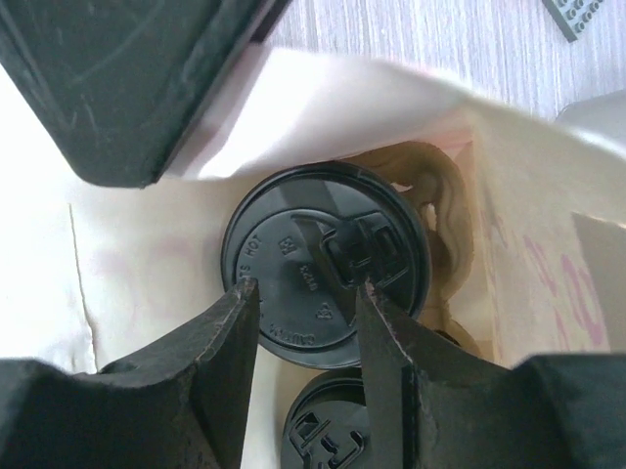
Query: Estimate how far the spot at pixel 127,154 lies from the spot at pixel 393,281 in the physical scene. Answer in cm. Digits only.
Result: 15.1
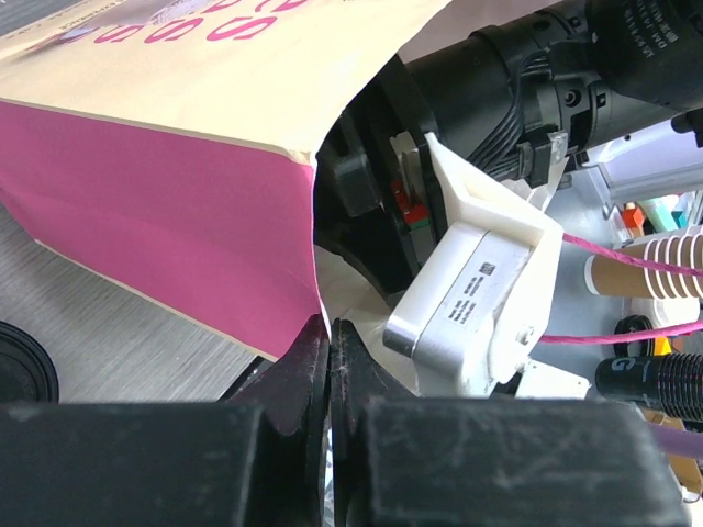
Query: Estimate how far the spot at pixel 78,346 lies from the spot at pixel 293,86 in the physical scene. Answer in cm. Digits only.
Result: 27.4
